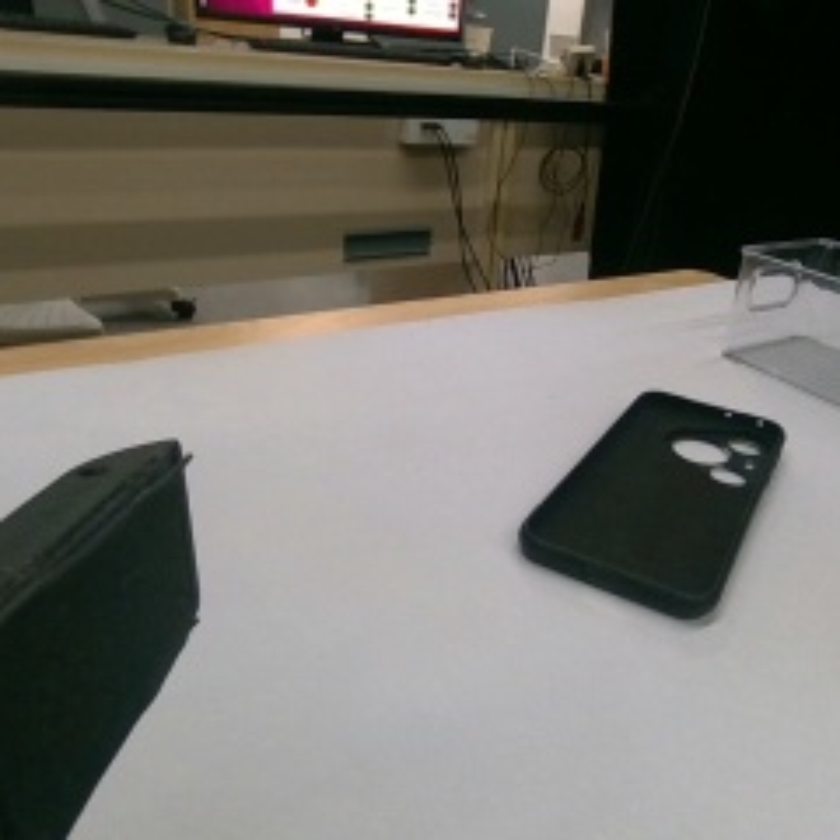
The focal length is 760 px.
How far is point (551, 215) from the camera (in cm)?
187.4
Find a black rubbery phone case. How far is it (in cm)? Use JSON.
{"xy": [638, 526], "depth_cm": 31.9}
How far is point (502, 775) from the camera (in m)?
0.20
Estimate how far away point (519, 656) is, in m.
0.25
